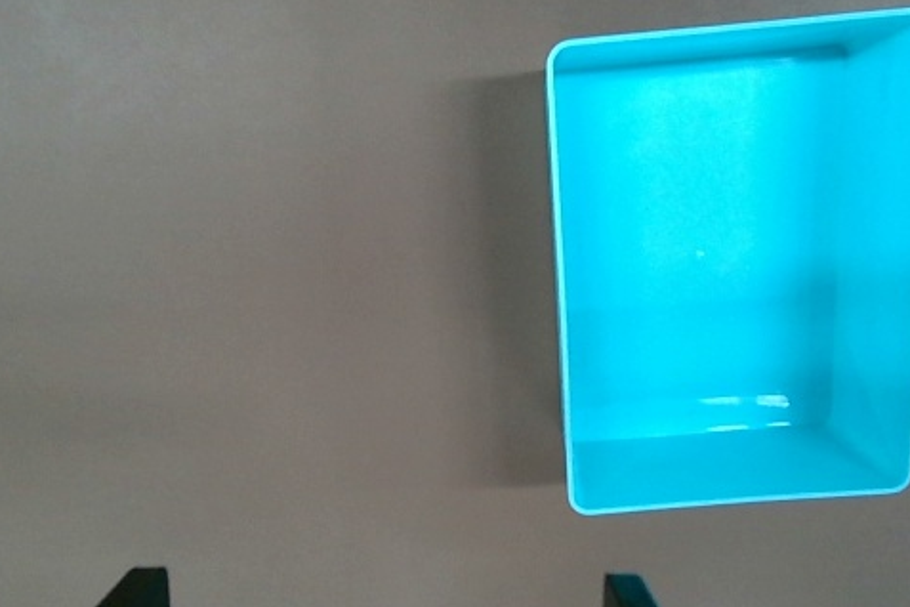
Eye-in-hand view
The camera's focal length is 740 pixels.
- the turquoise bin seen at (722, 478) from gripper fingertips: 44 cm
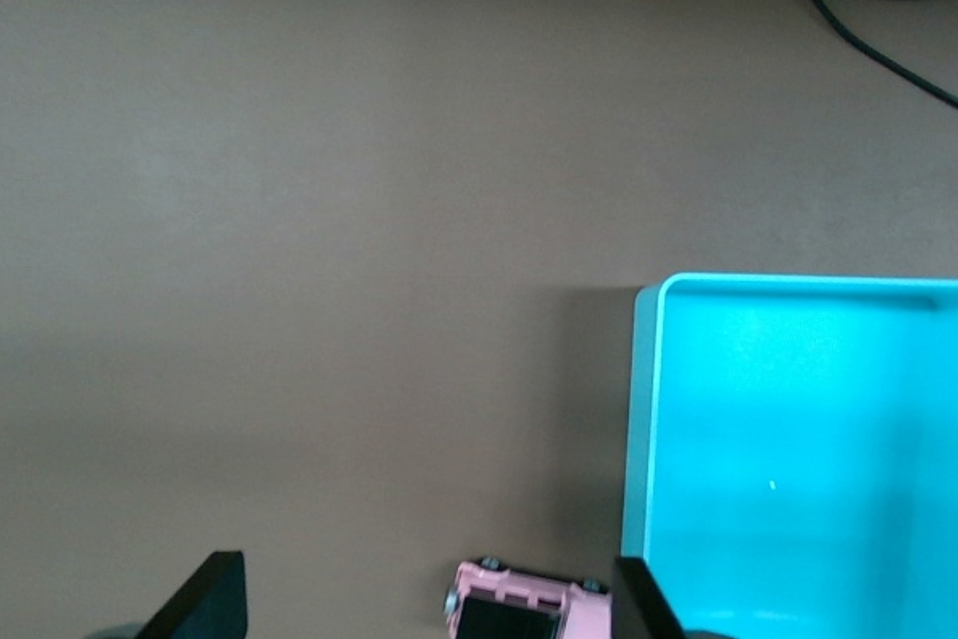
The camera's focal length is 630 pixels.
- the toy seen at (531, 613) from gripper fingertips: 31 cm
